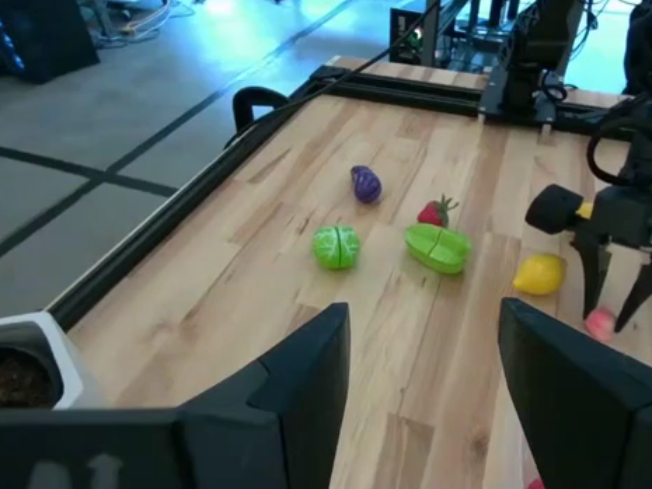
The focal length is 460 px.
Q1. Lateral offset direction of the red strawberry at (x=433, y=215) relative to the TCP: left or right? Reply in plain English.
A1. For the red strawberry at (x=433, y=215), it's right.

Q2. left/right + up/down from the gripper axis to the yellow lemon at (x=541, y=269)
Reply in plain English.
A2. The sideways and vertical offset from the gripper's axis to the yellow lemon at (x=541, y=269) is 150 mm to the right and 127 mm down.

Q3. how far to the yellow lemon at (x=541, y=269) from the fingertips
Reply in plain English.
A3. About 377 mm.

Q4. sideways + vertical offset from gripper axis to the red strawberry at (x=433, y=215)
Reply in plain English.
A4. You'd move 51 mm to the right and 100 mm down.

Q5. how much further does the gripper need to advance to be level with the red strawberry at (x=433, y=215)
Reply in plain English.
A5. Still 423 mm.

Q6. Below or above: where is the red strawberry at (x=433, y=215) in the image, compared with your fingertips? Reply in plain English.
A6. The red strawberry at (x=433, y=215) appears above the fingertips in the image.

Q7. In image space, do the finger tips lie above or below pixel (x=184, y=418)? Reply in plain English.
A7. The finger tips appear above pixel (x=184, y=418) in the frame.

